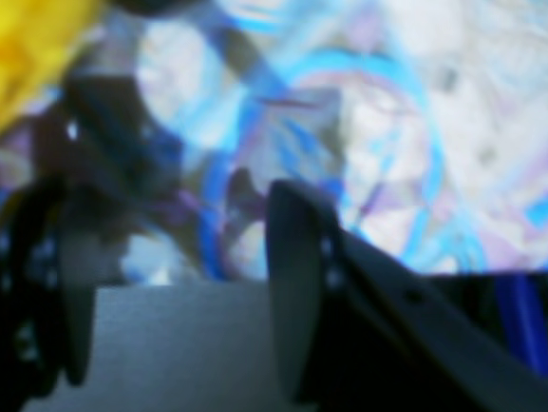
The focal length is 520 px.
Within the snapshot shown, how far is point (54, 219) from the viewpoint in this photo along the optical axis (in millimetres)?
84

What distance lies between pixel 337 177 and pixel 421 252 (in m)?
0.052

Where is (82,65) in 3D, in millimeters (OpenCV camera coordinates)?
(-45, -33, 119)

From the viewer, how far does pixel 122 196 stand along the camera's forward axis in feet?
0.437

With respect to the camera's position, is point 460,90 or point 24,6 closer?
point 24,6

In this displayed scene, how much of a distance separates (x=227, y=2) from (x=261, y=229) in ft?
0.209

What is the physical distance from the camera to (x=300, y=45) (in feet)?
0.483

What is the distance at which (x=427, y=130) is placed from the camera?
0.593 ft

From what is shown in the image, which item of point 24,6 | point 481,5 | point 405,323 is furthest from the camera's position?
point 481,5

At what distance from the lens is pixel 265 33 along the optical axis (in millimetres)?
141

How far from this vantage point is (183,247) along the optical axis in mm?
148

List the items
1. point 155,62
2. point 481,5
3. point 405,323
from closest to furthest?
point 405,323 → point 155,62 → point 481,5

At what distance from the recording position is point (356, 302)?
83mm

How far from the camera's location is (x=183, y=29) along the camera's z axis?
0.129 meters

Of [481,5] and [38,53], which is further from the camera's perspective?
[481,5]

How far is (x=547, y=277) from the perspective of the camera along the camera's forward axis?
0.318 meters

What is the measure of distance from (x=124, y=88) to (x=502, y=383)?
100 mm

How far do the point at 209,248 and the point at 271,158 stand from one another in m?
0.032

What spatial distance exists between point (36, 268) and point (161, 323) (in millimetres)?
989

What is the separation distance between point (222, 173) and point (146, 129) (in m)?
0.026

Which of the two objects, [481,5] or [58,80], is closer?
[58,80]

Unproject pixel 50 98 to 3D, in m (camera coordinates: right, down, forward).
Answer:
(-0.052, -0.025, 0.117)

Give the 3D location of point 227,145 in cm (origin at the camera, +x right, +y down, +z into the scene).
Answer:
(-1.3, -1.6, 14.5)
